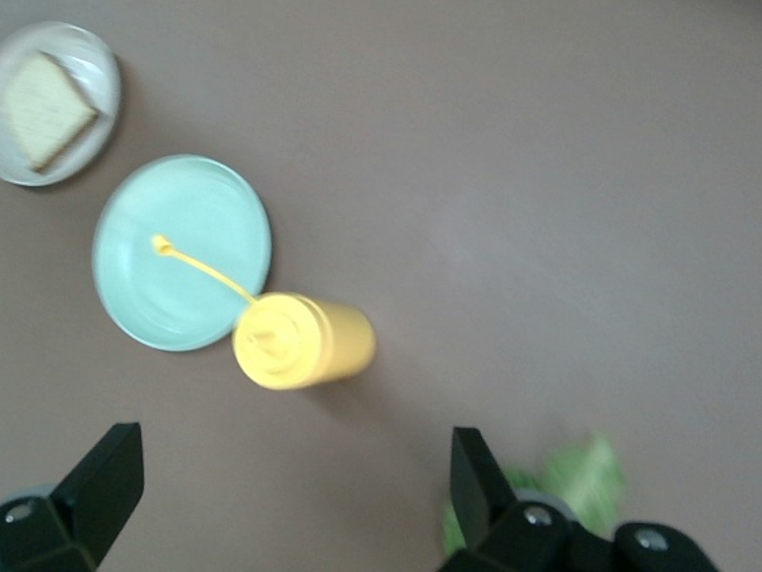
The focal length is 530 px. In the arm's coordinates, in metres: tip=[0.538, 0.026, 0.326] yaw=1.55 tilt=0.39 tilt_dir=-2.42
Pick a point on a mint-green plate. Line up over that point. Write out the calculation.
Mint-green plate: at (190, 199)
Going straight down, the gripper lands at: (420, 369)
Error right in the image ≈ -0.234 m
Error up in the image ≈ 0.178 m
Image right, in the arm's axes = (cos(yaw), sin(yaw)) = (cos(1.55), sin(1.55)) = (0.021, 1.000)
Image up, in the arm's axes = (-sin(yaw), cos(yaw)) = (-1.000, 0.021)
Move = error right × image right + error up × image up = -0.234 × (0.021, 1.000) + 0.178 × (-1.000, 0.021) = (-0.183, -0.230) m
Target = tip + move = (0.538, 0.026) + (-0.183, -0.230) = (0.355, -0.204) m
Length of the move = √((-0.183)² + (-0.230)²) = 0.294 m
Lined up before moving (within 0.02 m)? 0.294 ≥ 0.02, so no
